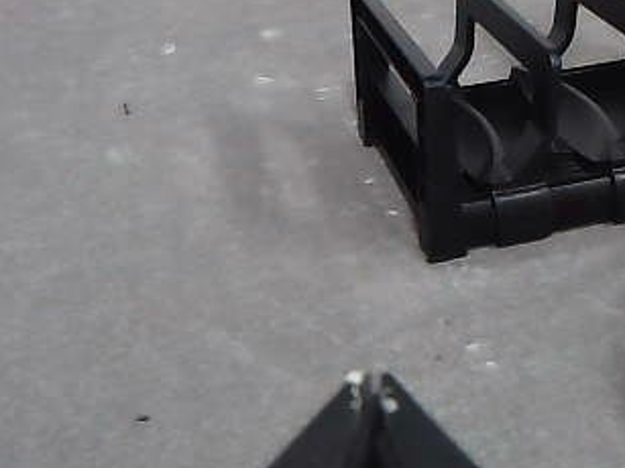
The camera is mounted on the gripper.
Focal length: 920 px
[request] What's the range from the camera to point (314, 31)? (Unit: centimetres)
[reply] 59.3
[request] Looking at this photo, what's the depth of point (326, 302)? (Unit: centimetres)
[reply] 35.1
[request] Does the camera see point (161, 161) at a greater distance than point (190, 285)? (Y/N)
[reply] Y
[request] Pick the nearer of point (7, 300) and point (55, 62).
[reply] point (7, 300)
